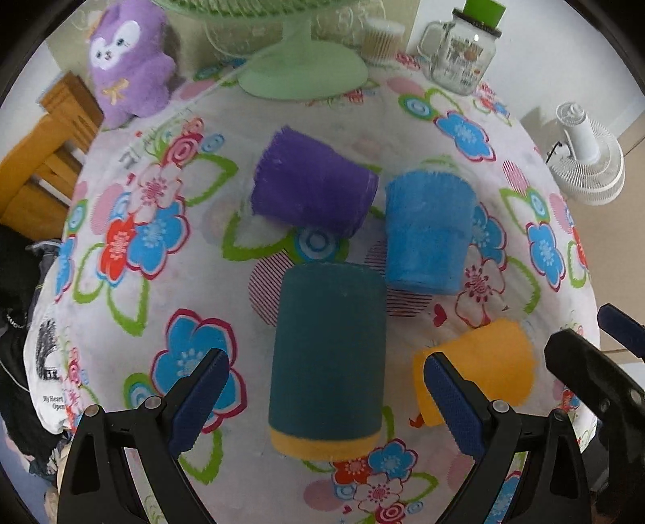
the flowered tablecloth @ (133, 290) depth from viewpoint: 17.5 centimeters
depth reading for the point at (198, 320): 17.4 centimeters
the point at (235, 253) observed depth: 18.7 centimeters
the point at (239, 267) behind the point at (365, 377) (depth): 6.0 centimeters
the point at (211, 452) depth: 14.9 centimeters
